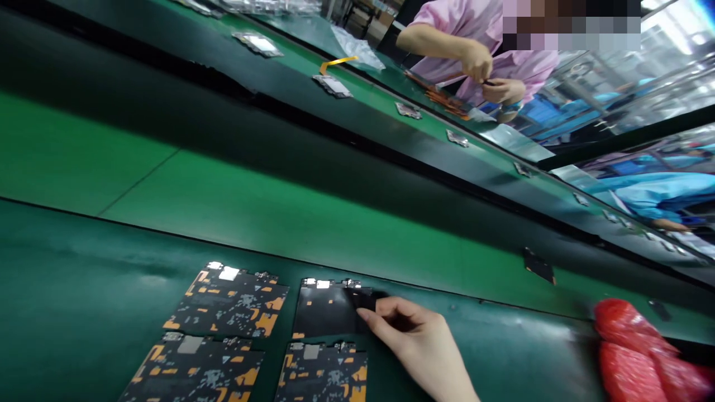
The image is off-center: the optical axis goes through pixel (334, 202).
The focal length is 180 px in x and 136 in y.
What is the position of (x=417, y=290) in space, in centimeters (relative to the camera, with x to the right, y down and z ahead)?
(11.9, 16.7, 25.5)

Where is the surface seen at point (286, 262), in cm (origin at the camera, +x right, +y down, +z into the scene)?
(-5.8, 9.7, 21.5)

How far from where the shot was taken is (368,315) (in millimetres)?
199

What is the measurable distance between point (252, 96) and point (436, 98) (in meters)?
0.636

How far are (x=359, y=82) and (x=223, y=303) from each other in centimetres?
67.0

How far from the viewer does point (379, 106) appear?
0.477 metres

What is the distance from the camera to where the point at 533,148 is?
0.804 meters

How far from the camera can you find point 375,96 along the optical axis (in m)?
0.487

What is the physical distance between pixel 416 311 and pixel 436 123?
642 mm

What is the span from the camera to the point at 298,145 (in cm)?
30.5

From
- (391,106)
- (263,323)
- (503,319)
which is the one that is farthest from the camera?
(391,106)

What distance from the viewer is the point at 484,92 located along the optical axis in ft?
1.975

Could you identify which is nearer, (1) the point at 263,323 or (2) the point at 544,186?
(1) the point at 263,323

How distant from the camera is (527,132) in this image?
248.3 cm

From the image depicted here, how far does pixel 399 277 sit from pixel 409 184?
9.38 inches

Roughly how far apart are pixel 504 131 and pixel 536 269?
78.0 centimetres

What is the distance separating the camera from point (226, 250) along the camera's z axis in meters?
0.195

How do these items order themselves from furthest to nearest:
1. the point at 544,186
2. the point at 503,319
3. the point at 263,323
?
the point at 544,186
the point at 503,319
the point at 263,323

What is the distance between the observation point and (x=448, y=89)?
2.494 ft

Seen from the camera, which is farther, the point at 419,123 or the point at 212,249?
the point at 419,123

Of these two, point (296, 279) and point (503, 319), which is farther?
point (503, 319)

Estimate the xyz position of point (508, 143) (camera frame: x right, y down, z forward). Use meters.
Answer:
(0.693, -0.311, 0.708)

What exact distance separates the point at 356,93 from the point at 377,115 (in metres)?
0.092
